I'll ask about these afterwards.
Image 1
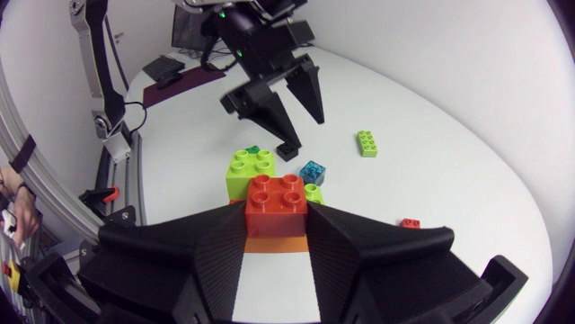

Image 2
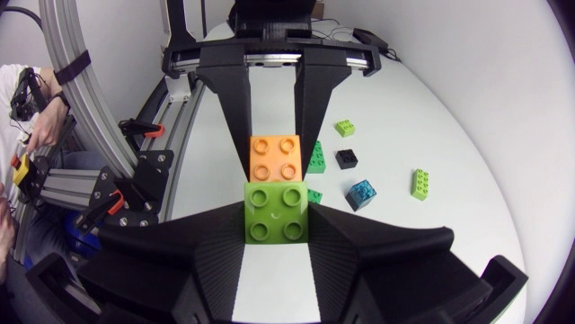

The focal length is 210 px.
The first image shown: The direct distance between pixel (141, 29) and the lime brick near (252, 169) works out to 284.3 centimetres.
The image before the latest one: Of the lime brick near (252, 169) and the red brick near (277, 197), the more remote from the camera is the lime brick.
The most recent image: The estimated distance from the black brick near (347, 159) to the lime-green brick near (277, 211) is 29.7 centimetres.
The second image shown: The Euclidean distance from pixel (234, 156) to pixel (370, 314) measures 36.4 centimetres.
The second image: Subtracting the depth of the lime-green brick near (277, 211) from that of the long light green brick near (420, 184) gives 23.6 centimetres.
